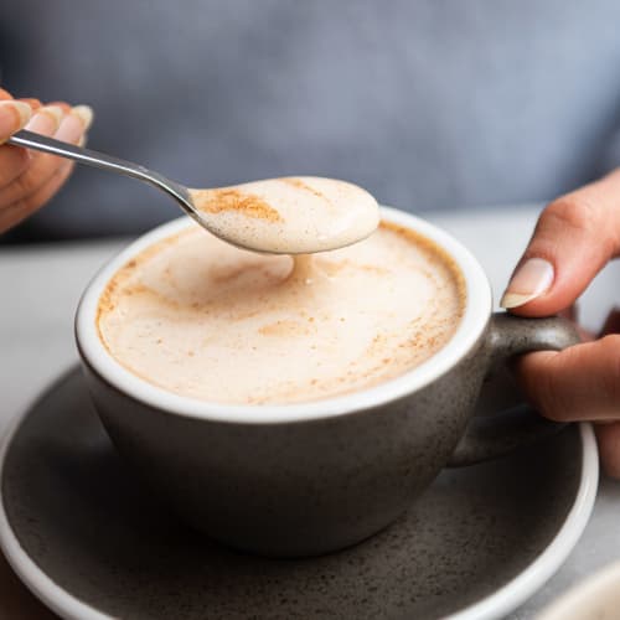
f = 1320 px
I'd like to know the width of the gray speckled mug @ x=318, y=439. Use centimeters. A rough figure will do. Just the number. 11
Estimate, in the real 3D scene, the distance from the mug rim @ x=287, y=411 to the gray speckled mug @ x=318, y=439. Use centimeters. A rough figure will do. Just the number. 1
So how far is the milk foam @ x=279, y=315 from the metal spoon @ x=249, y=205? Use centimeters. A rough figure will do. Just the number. 3
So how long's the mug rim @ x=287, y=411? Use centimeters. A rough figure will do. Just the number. 9
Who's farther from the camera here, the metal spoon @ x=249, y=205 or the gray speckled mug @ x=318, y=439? metal spoon
